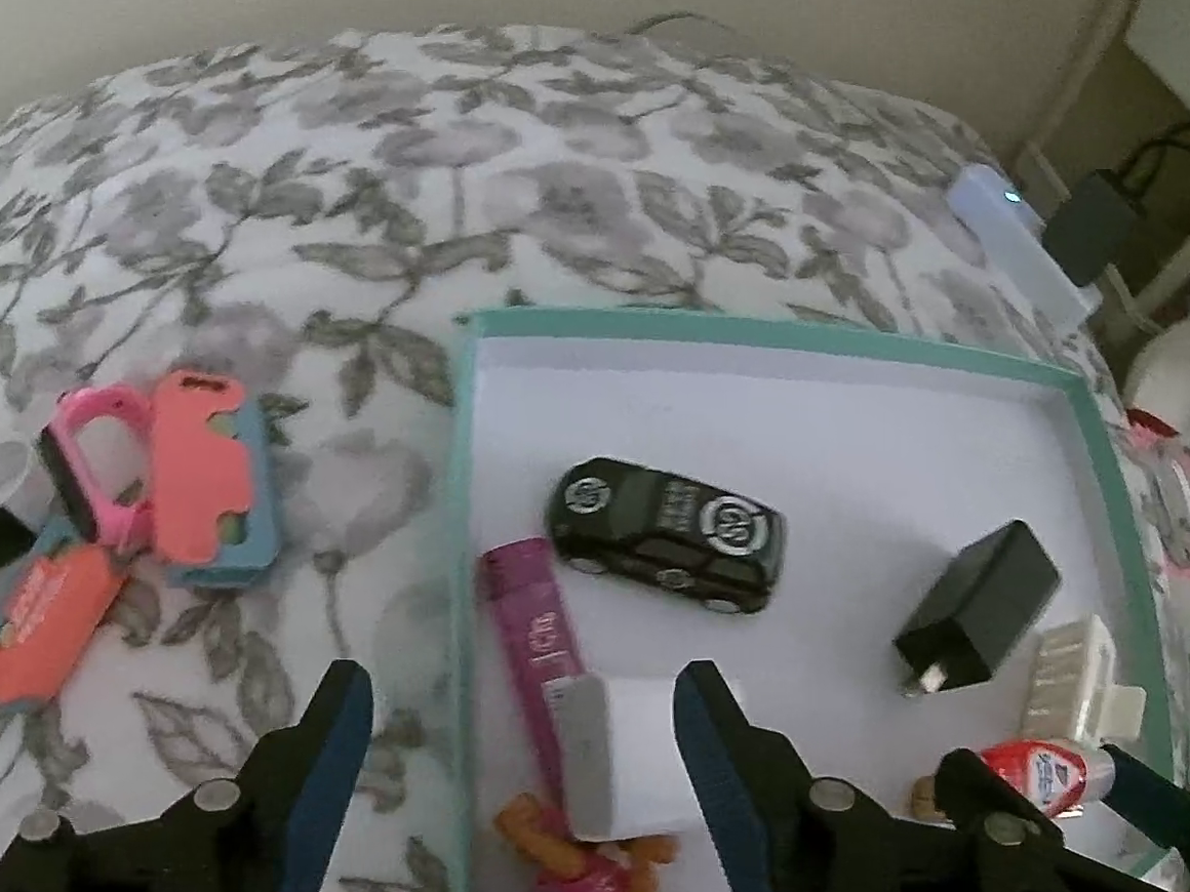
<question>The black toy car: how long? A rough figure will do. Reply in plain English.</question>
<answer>The object referred to as the black toy car is roughly 70 mm long.</answer>
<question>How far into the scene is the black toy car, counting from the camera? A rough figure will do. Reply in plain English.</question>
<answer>The distance between the lens and the black toy car is 168 mm.</answer>
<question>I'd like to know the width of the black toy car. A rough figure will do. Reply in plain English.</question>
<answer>The black toy car is roughly 32 mm across.</answer>
